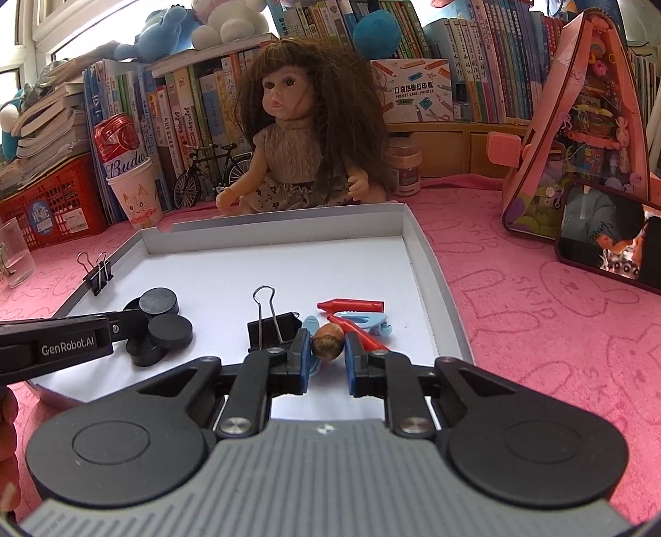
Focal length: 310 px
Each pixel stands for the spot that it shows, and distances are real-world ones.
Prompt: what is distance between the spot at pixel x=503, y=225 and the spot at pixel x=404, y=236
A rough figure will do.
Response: around 11 cm

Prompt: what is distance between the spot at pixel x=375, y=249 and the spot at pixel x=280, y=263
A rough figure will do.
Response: around 9 cm

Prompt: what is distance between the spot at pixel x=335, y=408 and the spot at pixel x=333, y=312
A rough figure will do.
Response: around 6 cm

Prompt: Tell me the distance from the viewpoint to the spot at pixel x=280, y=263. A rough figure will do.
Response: around 28 cm

